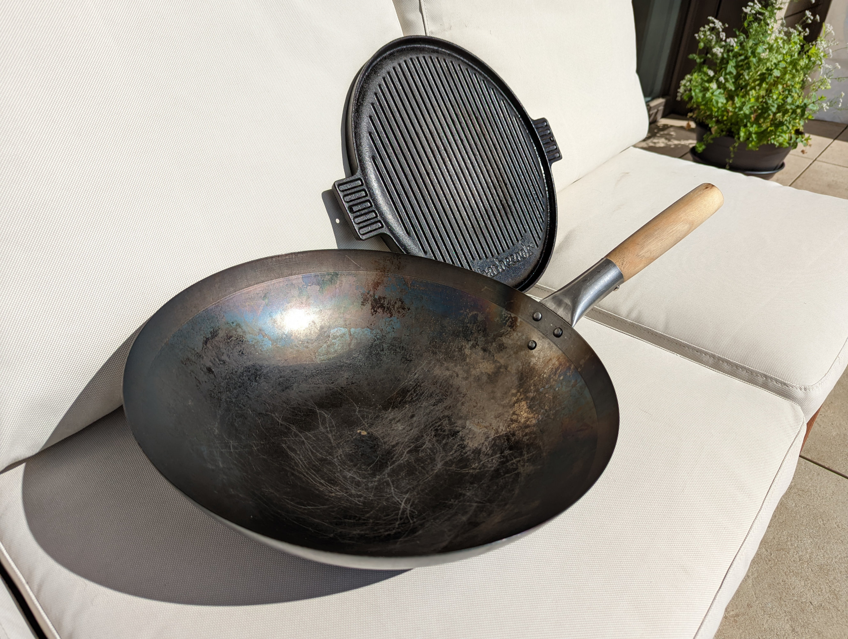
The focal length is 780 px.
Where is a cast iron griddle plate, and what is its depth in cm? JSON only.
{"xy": [449, 163], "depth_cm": 78.4}
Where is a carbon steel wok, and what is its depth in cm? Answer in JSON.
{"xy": [382, 397], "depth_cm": 60.2}
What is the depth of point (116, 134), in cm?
57.3
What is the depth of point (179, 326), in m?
0.563
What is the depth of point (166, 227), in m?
0.596
